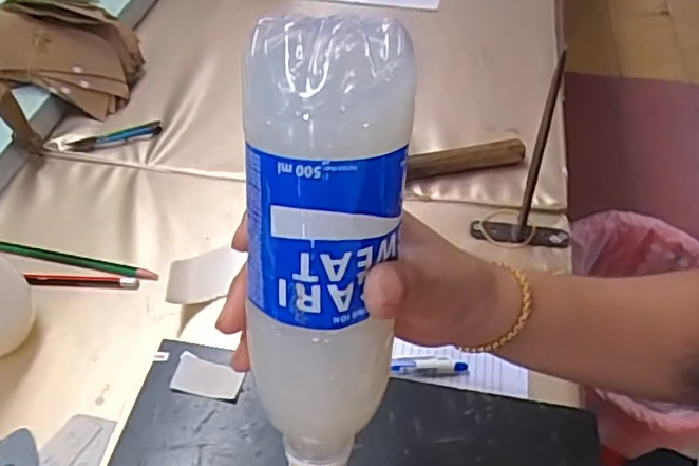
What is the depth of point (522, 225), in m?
0.493
